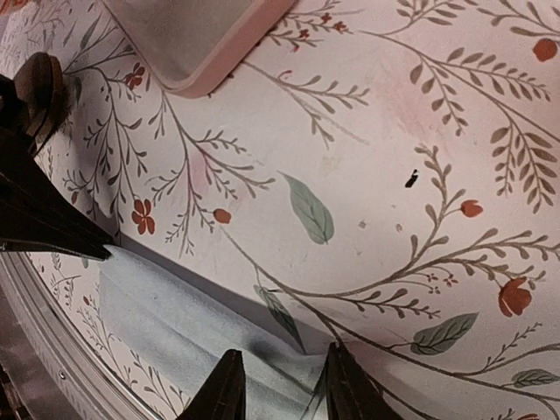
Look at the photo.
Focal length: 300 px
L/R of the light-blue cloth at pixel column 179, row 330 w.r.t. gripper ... Left
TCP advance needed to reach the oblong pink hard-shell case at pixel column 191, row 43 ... 7 cm
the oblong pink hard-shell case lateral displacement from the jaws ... Left: 4 cm
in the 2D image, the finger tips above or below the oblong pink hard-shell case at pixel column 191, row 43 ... Below
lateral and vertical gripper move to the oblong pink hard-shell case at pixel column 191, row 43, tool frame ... Left: 4 cm and up: 10 cm
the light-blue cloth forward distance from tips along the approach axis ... 3 cm
